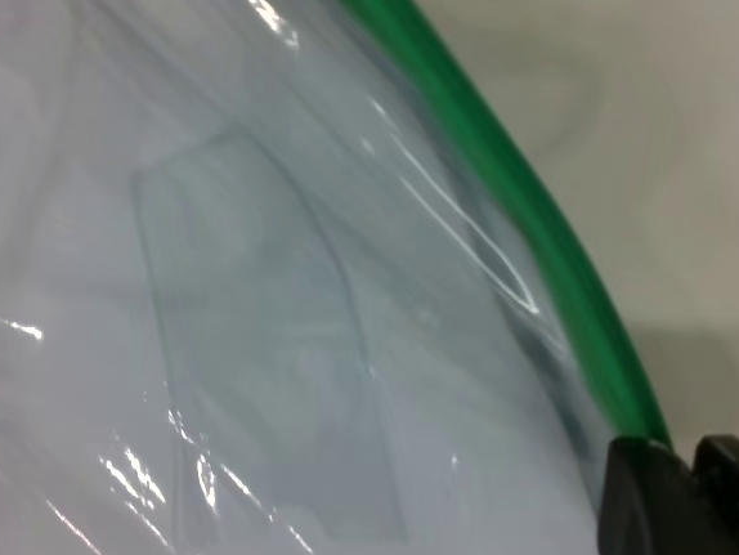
Looking at this photo, what's the depth of pixel 688,340?
(A) 7.7 inches (B) 34.9 inches (C) 21.1 inches (D) 12.8 inches
A
Distance between pixel 586,77 and pixel 671,354 please
(A) 5.3 inches (B) 3.0 inches
B
Can you tell if pixel 586,77 is more than 3.5 inches away from the camera?
(A) Yes (B) No
A
I need to know if pixel 639,81 is closer than 10 inches to the camera.
(A) Yes (B) No
A
What distance separates pixel 648,0 from pixel 688,340?
(A) 5.4 inches (B) 3.6 inches (C) 2.3 inches (D) 8.2 inches
B
